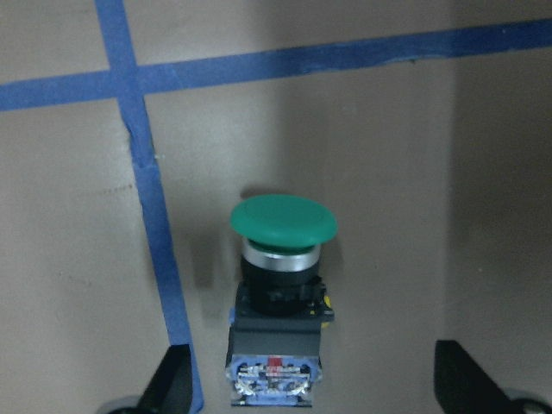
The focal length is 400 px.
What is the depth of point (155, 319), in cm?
17.6
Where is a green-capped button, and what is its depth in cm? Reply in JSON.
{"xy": [279, 220], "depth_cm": 13.9}
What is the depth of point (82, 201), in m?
0.16
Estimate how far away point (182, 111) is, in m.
0.15
